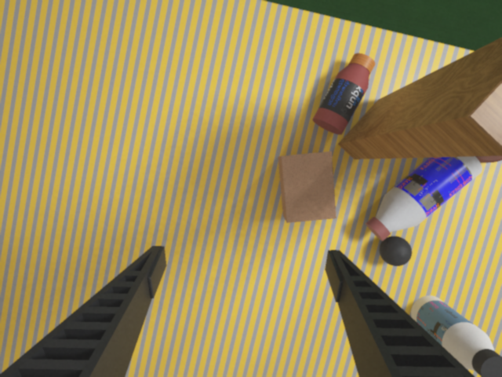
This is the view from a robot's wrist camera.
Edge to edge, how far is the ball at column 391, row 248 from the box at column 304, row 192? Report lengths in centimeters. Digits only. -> 8
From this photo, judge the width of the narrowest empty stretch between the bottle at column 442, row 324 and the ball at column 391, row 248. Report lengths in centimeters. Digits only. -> 7
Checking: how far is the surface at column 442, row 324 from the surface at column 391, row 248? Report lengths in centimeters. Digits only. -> 11
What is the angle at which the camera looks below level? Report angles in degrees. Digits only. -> 85
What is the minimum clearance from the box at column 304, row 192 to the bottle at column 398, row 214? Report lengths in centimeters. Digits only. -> 5
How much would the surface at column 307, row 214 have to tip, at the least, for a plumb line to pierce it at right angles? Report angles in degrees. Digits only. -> 0
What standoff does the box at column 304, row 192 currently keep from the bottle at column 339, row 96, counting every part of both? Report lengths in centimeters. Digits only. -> 3
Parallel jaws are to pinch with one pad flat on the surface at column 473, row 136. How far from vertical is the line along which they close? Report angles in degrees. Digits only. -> 90
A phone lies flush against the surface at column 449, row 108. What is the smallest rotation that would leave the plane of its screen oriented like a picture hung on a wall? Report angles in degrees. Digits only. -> 0
